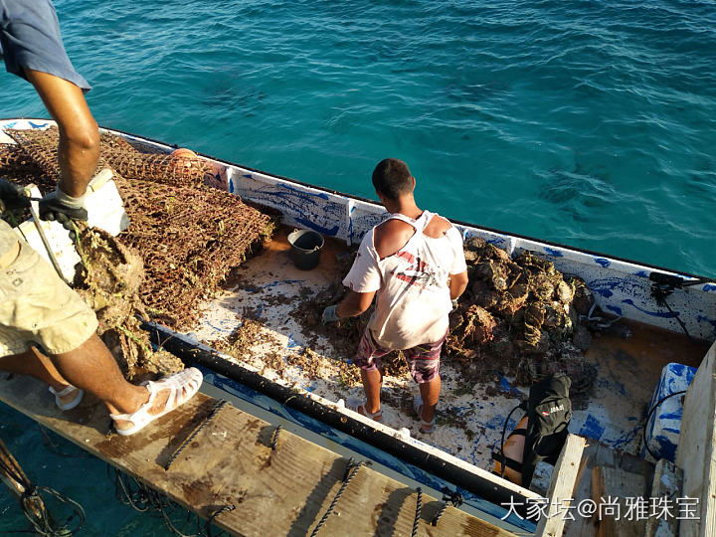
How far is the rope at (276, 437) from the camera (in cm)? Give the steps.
Opposite edges: (278, 426), (272, 451)
Actual size ≈ 14.7 cm
Apparent size = √((278 − 272)² + (451 − 426)²) = 26 px
Focal length ≈ 460 px
Distance = focal length × actual size ÷ apparent size = 460 × 14.7 ÷ 26 = 260.1 cm
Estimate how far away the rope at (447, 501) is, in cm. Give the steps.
Opposite edges: (448, 487), (434, 526)
Actual size ≈ 21.4 cm
Apparent size = √((448 − 434)² + (526 − 487)²) = 41 px
Distance = focal length × actual size ÷ apparent size = 460 × 21.4 ÷ 41 = 240.1 cm
